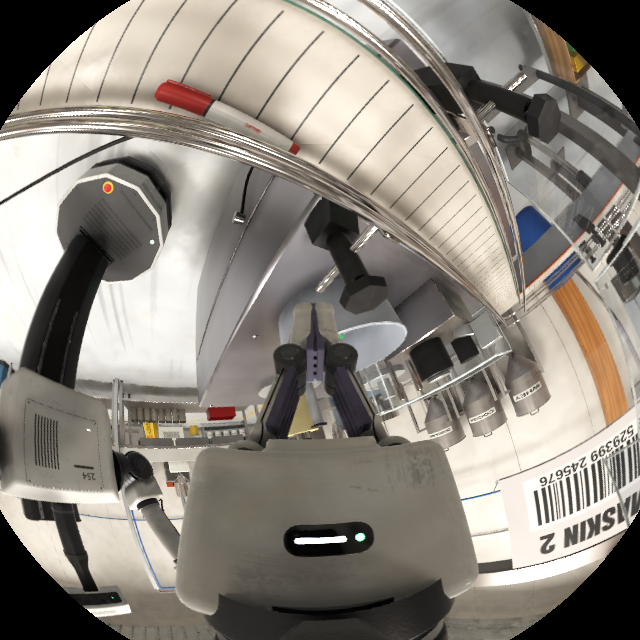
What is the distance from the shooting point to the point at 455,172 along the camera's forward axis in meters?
0.214

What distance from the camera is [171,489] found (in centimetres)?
385.8

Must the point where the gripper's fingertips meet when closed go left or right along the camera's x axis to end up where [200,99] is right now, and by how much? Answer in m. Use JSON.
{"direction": "left", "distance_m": 0.084}

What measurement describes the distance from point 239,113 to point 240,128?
14mm

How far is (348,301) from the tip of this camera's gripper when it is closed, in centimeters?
6.5

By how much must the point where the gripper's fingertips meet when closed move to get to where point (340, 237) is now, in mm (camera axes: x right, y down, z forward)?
(25, -93, 88)

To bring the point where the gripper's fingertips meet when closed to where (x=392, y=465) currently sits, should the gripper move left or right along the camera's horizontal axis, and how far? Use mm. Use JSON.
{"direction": "right", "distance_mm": 22}

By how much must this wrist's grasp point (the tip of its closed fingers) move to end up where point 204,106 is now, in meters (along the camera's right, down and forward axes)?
(-0.081, -0.164, -0.041)

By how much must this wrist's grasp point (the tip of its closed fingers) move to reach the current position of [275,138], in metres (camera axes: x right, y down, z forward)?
(-0.033, -0.156, 0.003)

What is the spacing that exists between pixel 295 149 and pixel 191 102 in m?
0.099

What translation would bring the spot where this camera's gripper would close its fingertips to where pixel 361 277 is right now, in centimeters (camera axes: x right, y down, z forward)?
(3.8, -4.2, 4.7)

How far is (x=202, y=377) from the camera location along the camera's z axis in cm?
72.2

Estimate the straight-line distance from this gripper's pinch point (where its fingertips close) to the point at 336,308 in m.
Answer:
0.201

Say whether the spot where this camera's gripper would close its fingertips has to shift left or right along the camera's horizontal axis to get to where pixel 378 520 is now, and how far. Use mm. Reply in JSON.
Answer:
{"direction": "right", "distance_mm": 17}

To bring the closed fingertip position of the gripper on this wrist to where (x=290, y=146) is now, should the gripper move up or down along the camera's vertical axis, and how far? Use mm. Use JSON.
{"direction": "up", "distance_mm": 154}

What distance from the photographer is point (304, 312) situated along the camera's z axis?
12.9 cm

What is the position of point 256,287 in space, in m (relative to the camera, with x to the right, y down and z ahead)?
(-0.099, -0.051, 0.338)

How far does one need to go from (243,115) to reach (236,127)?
0.012 metres

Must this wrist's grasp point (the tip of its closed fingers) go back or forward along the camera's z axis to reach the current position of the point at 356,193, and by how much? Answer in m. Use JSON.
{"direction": "forward", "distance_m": 0.043}

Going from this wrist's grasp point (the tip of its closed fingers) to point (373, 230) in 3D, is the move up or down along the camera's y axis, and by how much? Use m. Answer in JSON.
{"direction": "up", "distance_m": 0.091}
